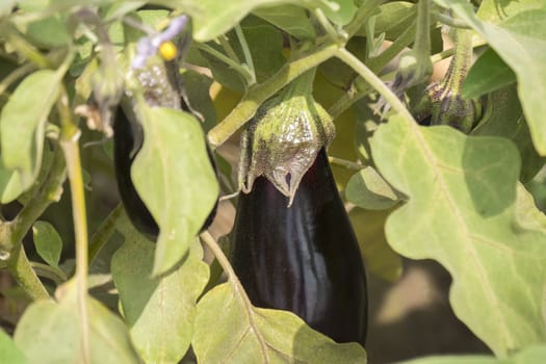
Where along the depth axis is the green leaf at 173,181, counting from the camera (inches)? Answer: Approximately 36.3 inches.
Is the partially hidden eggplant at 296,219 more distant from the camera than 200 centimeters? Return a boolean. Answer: false
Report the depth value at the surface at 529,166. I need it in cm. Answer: Estimated at 128.4 centimeters.
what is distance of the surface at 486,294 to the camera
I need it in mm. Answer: 985 millimeters from the camera.
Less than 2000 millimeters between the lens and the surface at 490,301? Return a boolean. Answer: true
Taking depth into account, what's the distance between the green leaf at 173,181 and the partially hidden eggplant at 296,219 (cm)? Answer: Straight line: 24.2 centimeters.
